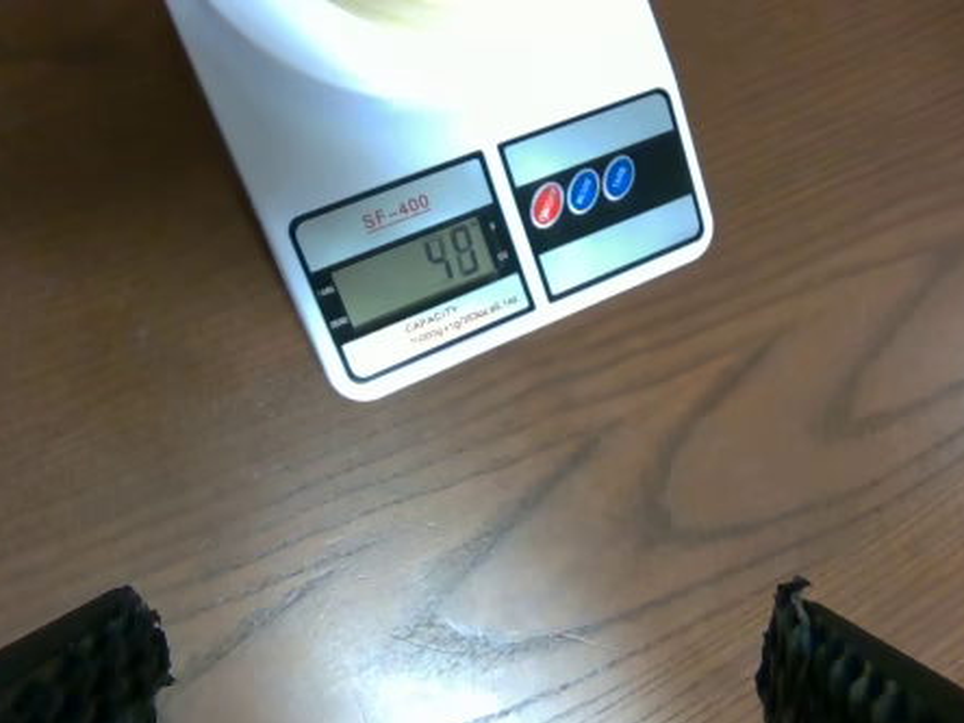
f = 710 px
**How much do I need to move up or down, in my own frame, to center the gripper on the display? Measure in metres. Round it. Count up as positive.**
0.01

**In the eye-in-hand camera, how far vertically is the white scale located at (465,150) from the gripper's approach line? Measure in metres. Round it. Count up as positive.**
0.04

**With 0.08 metres more along my pointing direction, would I still be short of the white scale? True or false?**
True.

**With 0.32 metres more along my pointing direction, would I still be short of the display? True or false?**
False.

